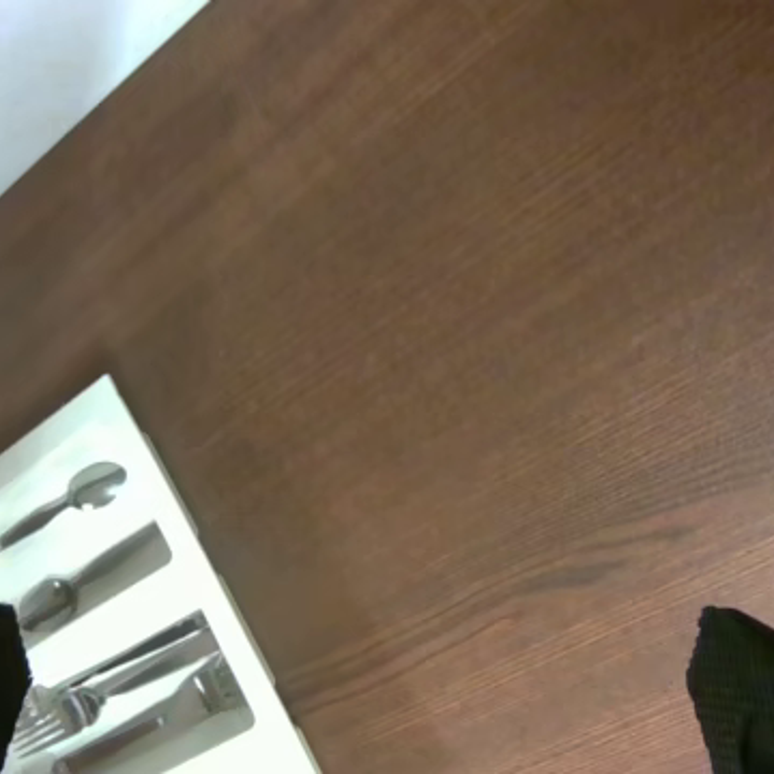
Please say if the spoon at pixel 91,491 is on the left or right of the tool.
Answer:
Left, I think.
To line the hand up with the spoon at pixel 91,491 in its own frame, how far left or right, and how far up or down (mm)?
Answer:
You'd move 176 mm left and 187 mm down.
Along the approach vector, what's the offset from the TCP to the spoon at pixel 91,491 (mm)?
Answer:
Approximately 321 mm.
